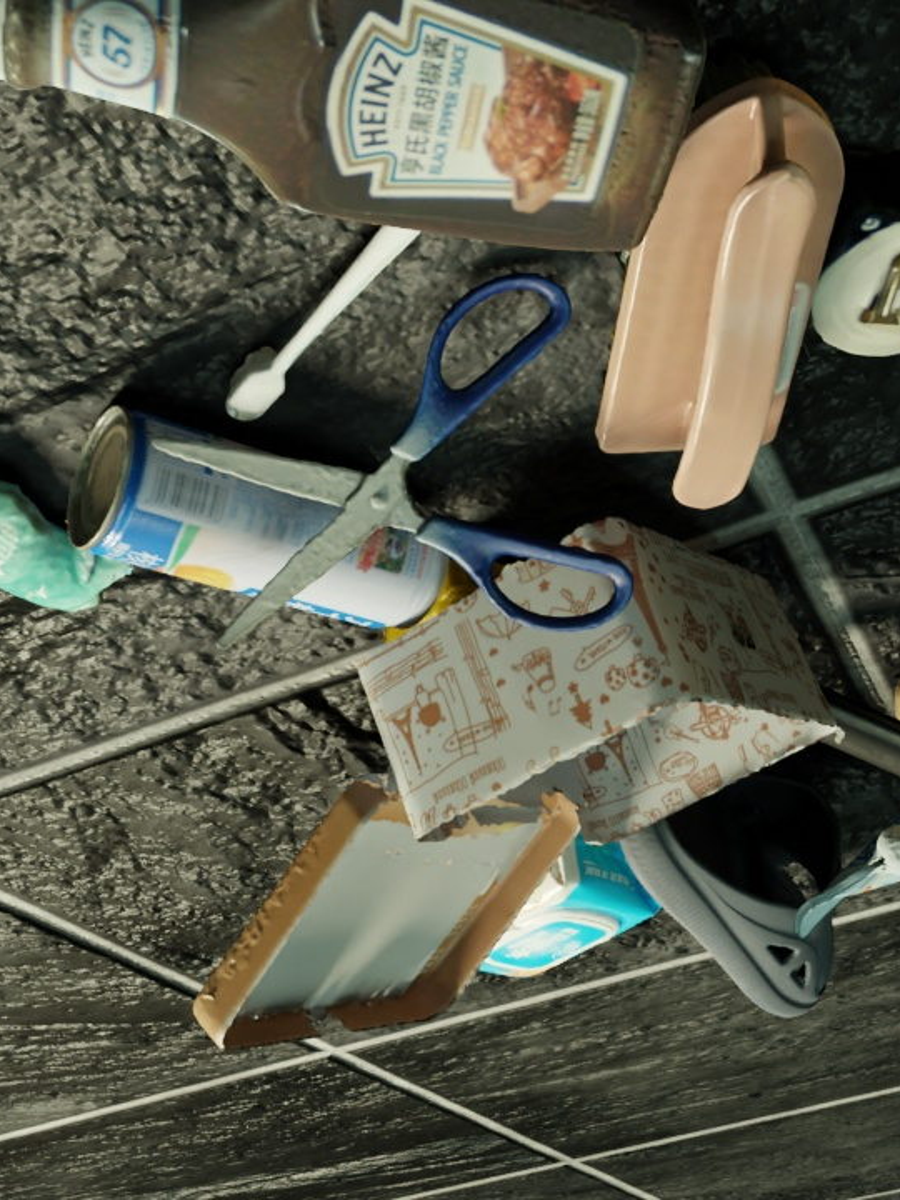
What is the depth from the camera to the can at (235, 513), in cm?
56.7
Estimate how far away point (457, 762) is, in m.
0.60
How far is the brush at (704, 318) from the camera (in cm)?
47.7
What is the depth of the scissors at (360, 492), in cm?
51.9
